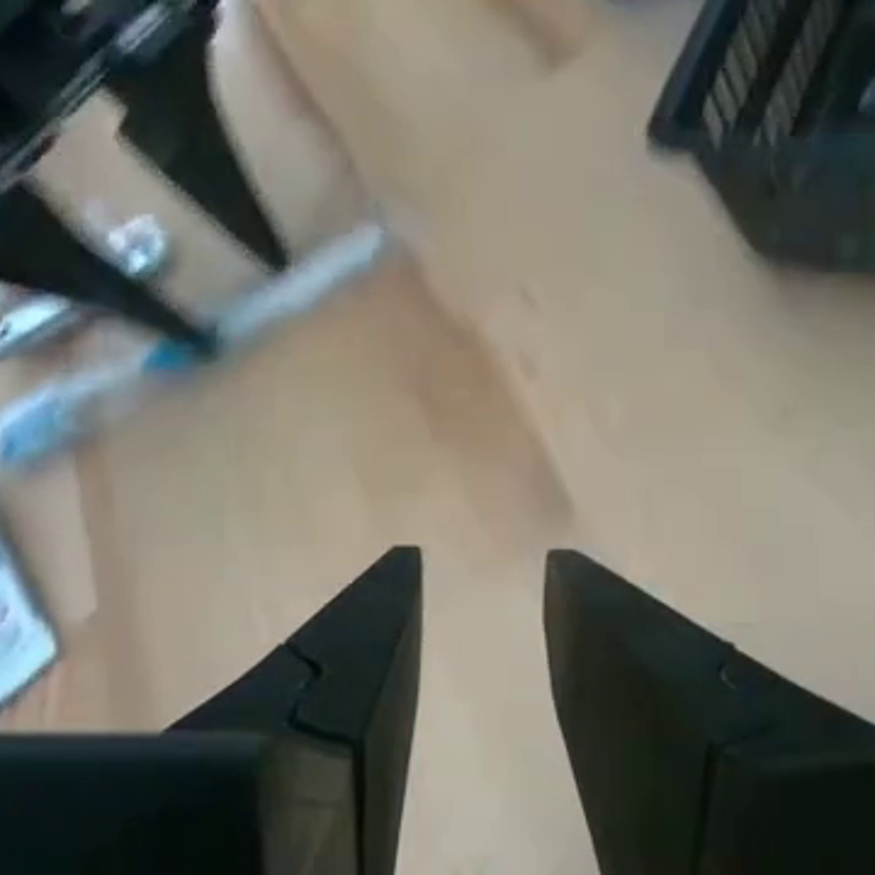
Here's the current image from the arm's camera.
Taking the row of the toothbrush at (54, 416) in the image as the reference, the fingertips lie below it.
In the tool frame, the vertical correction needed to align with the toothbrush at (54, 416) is 0.034 m down.
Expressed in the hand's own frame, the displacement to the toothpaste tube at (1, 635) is 0.142 m left, 0.086 m down and 0.112 m forward.
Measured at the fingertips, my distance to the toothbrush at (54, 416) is 0.223 m.
